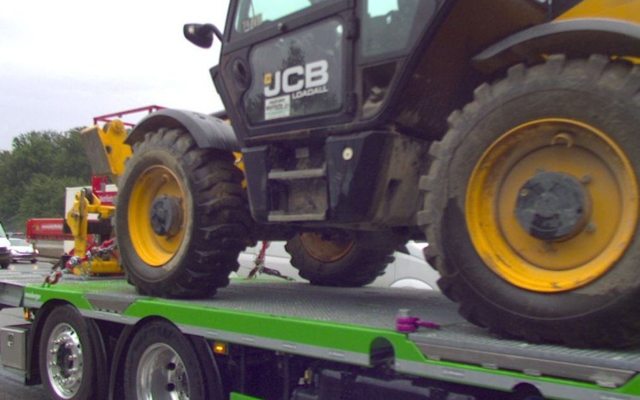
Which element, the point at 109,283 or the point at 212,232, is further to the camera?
the point at 109,283

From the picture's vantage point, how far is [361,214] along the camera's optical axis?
359 cm

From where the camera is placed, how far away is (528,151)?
2840 millimetres

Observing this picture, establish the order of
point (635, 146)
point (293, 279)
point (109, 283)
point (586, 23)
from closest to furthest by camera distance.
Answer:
point (635, 146) < point (586, 23) < point (109, 283) < point (293, 279)

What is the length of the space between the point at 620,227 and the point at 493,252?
0.60 m

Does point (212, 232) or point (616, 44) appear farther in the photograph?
point (212, 232)

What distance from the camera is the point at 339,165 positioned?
11.0ft

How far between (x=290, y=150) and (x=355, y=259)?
7.30 feet

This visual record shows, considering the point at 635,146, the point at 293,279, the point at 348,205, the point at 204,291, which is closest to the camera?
the point at 635,146

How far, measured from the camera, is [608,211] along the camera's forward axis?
8.09 ft

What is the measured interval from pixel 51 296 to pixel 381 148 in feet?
10.2

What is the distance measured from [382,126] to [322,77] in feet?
1.49

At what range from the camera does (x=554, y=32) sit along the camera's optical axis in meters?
2.88

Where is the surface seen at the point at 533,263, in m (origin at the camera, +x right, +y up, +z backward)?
(0.91, -0.27, -2.74)

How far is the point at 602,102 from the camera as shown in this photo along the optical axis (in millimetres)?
2528

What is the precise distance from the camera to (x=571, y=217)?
2729 millimetres

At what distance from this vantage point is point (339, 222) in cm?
366

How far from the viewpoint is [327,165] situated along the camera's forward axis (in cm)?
334

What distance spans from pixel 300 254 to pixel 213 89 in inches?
95.3

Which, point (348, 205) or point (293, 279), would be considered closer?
point (348, 205)

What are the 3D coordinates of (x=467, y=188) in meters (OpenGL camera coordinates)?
(0.69, 0.05, -3.02)

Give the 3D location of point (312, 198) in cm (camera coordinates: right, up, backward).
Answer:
(-5, 0, -342)

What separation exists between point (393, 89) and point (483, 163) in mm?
722
